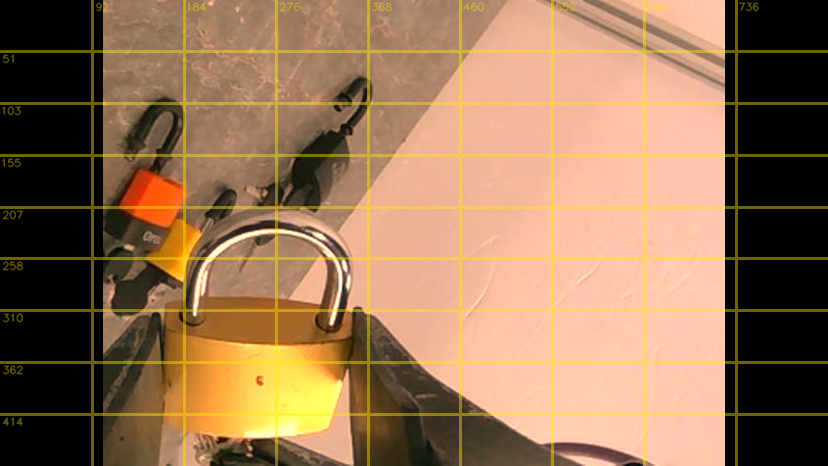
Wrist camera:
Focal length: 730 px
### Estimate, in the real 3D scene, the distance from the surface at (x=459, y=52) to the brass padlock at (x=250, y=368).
28.5 inches

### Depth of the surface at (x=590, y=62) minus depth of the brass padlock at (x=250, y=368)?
29.8 inches

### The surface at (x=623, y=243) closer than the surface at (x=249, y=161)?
nope

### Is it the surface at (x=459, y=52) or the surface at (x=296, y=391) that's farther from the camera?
the surface at (x=459, y=52)

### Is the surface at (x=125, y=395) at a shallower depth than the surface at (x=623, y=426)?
yep

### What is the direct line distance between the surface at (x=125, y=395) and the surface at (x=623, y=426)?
30.2 inches

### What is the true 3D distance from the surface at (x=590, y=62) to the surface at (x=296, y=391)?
32.1 inches

